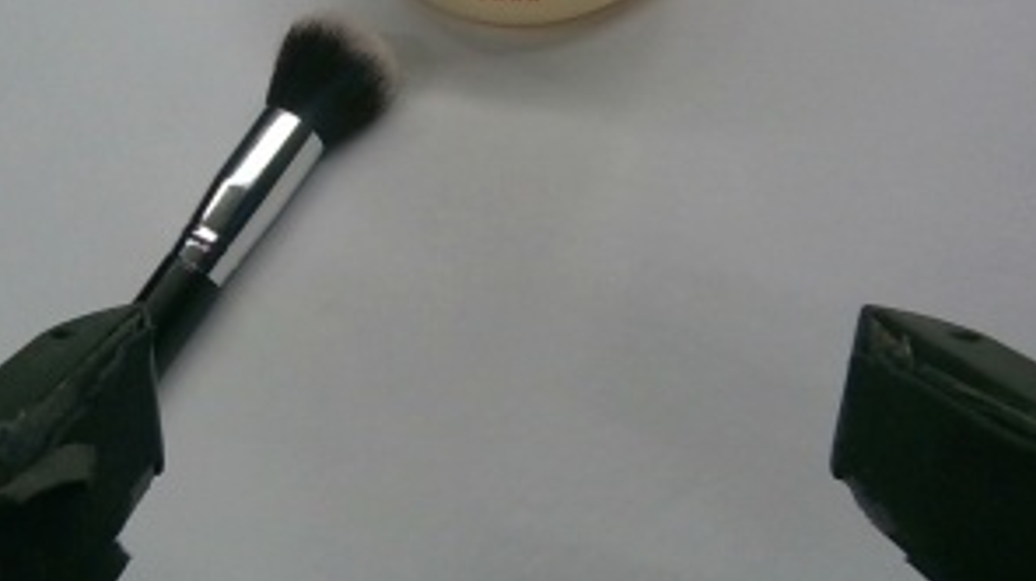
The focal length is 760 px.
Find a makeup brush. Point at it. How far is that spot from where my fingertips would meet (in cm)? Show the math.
Where the fingertips would meet: pixel (482, 348), depth: about 11.2 cm
Makeup brush: pixel (334, 82), depth: about 21.4 cm
Forward = object depth - fingertip depth = 21.4 - 11.2 = 10.2 cm
Right of the fingertips: about -3.4 cm
Down from the fingertips: about -6.9 cm
Total distance = sqrt(forward^2 + right^2 + down^2) = sqrt(10.2^2 + (-3.4)^2 + (-6.9)^2) = 12.8 cm
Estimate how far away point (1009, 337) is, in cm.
17.2
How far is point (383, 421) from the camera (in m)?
0.192
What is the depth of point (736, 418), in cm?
17.6
